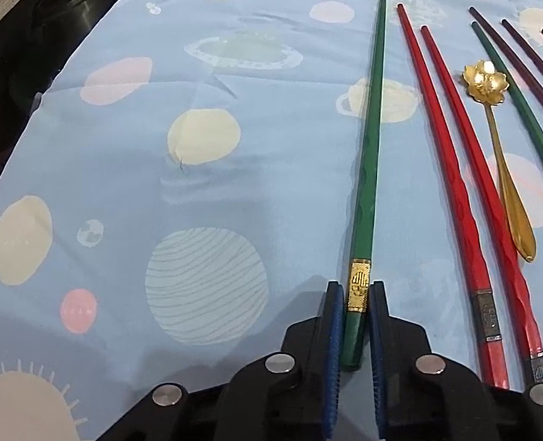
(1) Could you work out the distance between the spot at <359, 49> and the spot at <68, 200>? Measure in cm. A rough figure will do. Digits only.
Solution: 18
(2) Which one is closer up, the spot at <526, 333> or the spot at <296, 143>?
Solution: spot at <526, 333>
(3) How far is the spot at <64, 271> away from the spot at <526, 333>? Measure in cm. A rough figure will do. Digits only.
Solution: 19
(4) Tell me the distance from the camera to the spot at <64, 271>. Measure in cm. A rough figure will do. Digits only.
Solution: 15
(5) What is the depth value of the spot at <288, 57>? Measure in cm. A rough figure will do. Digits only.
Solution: 19
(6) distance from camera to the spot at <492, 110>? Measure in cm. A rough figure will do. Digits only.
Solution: 16
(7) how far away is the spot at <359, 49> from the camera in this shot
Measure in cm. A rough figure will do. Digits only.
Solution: 19
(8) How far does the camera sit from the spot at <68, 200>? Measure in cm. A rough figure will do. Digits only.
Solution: 16
